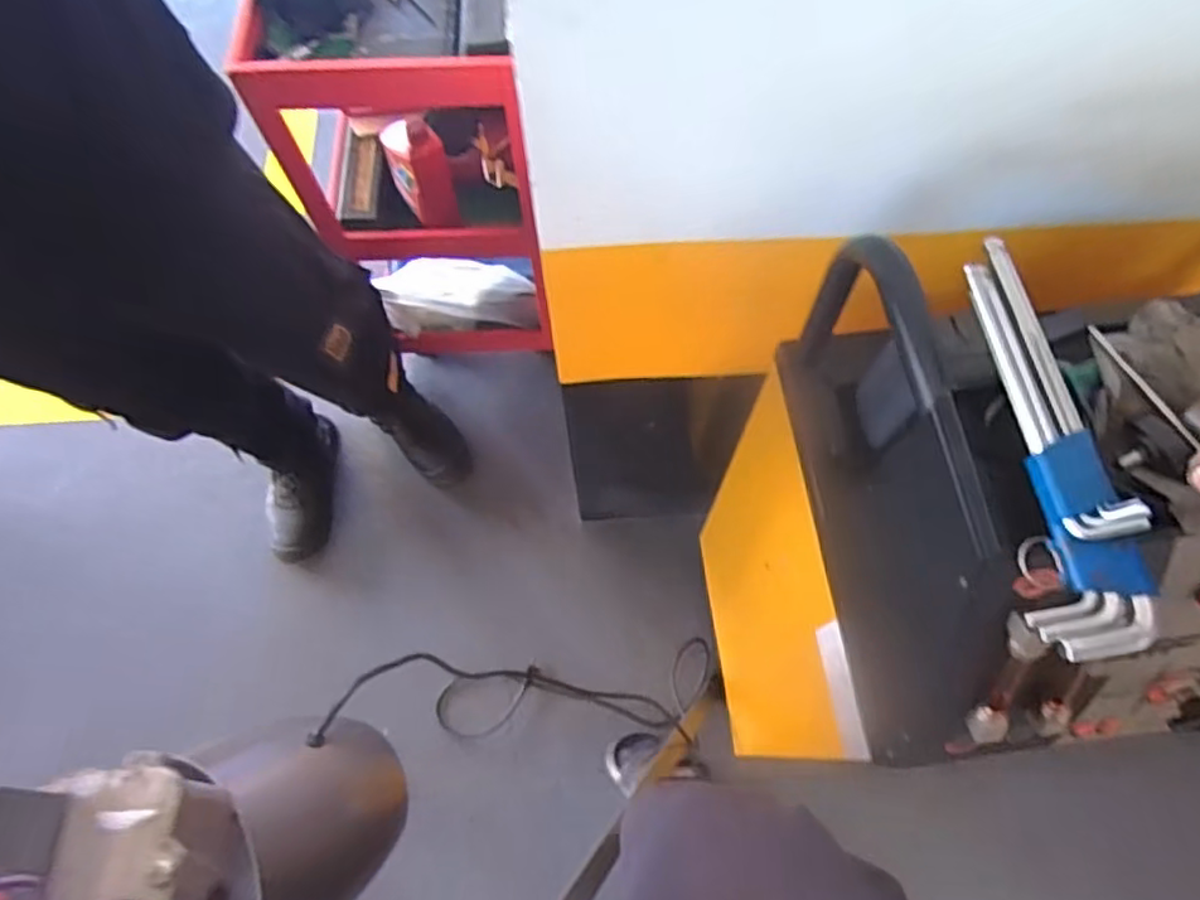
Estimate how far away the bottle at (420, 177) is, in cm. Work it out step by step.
Edge pixels: (402, 118), (440, 226)
True size ≈ 16.7 cm
Apparent size = sqrt((440 - 402)^2 + (226 - 118)^2) = 114 px
Focal length ≈ 730 px
Depth = focal length * true size / apparent size = 730 * 16.7 / 114 = 106.9 cm
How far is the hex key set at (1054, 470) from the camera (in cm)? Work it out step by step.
Edge pixels: (1000, 238), (1054, 646)
True size ≈ 20.9 cm
Apparent size = sqrt((1054 - 1000)^2 + (646 - 238)^2) = 412 px
Depth = focal length * true size / apparent size = 730 * 20.9 / 412 = 37.0 cm
